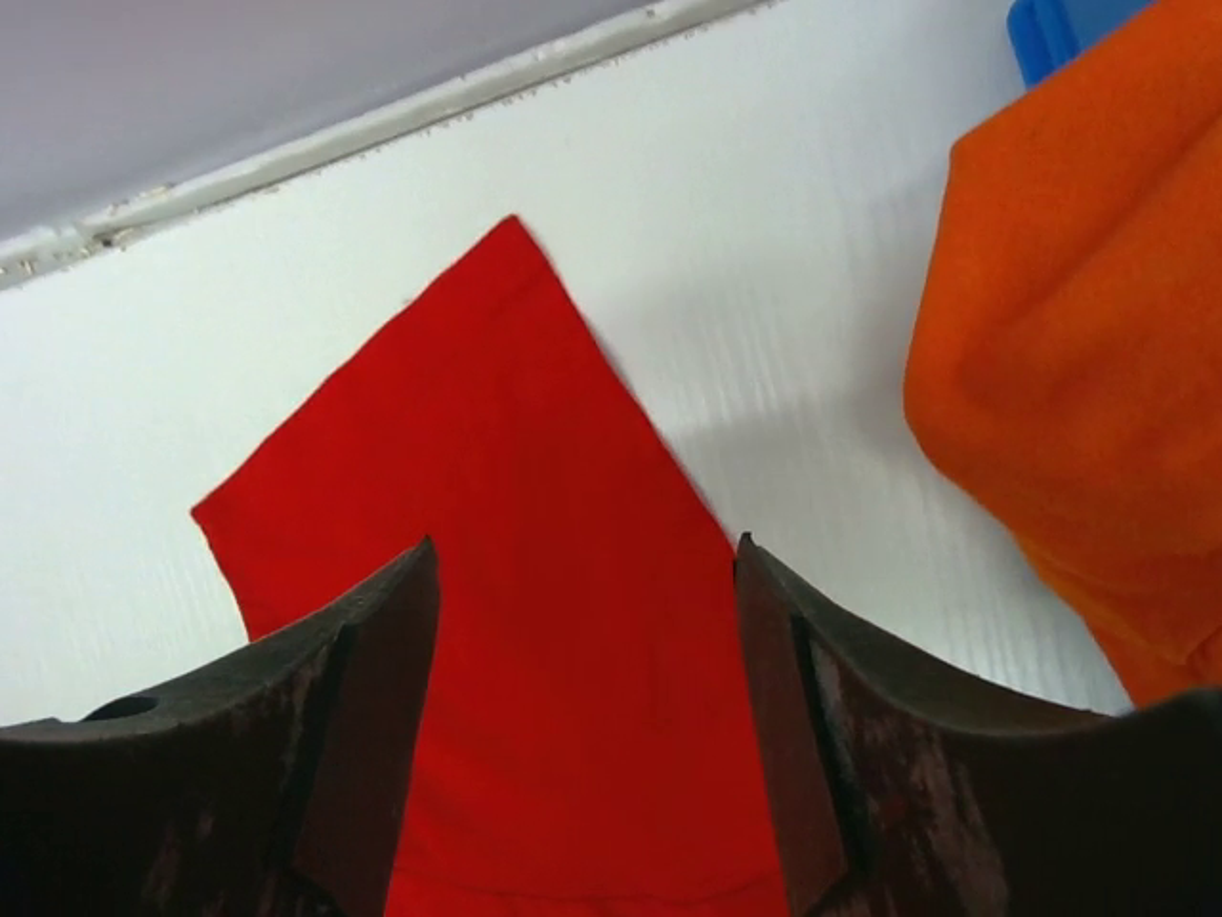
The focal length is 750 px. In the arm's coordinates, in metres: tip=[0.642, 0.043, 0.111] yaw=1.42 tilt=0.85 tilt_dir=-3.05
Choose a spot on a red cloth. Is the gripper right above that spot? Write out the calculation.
Red cloth: pixel (587, 782)
Going straight down, the gripper lands at: (671, 512)
Gap right in the image ≈ -0.029 m
Gap up in the image ≈ -0.089 m
Image right, in the arm's axes = (cos(yaw), sin(yaw)) = (cos(1.42), sin(1.42)) = (0.150, 0.989)
Image up, in the arm's axes = (-sin(yaw), cos(yaw)) = (-0.989, 0.150)
Move = gap right × image right + gap up × image up = -0.029 × (0.150, 0.989) + (-0.089) × (-0.989, 0.150) = (0.084, -0.042) m
Target = tip + move = (0.642, 0.043) + (0.084, -0.042) = (0.726, 0.001) m
Distance to move = √(0.084² + (-0.042)²) = 0.094 m
Lined up (within 0.02 m)? 0.094 ≥ 0.02, so no
